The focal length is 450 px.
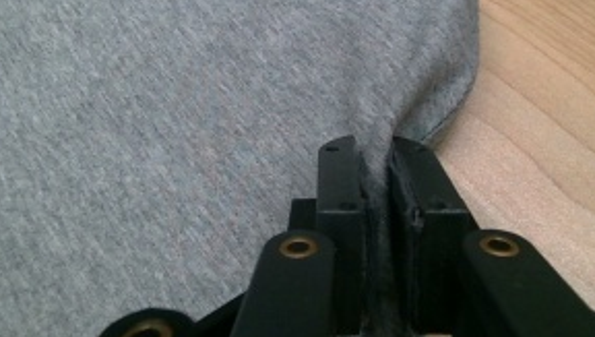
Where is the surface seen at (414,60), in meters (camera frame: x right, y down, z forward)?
(0.026, -0.024, 0.096)

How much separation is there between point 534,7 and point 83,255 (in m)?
0.136

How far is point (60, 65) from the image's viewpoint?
0.406ft

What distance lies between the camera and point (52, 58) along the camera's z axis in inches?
4.95

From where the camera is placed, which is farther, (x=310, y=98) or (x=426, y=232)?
(x=310, y=98)

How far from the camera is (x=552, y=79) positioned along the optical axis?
0.386 feet

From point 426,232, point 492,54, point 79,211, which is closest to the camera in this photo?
point 426,232

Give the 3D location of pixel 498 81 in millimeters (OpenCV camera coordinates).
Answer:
(56, -24, 120)

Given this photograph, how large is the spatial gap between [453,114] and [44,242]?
0.303ft

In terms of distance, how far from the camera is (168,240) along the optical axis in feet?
0.312

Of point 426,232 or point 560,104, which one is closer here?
point 426,232

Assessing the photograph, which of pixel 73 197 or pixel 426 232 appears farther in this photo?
pixel 73 197

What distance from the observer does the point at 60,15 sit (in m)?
0.135

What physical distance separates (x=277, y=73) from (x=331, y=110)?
19 millimetres

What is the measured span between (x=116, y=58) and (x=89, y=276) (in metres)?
0.058

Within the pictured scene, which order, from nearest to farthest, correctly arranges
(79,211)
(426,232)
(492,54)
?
1. (426,232)
2. (79,211)
3. (492,54)

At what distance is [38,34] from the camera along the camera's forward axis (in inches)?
5.21

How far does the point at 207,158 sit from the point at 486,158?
0.069m

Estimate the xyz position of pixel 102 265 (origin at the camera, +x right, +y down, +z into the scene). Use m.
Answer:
(-0.039, 0.020, 0.095)

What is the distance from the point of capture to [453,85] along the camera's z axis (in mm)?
97

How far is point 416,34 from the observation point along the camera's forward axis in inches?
3.97

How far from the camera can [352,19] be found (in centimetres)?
11.1

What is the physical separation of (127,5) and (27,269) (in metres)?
0.078
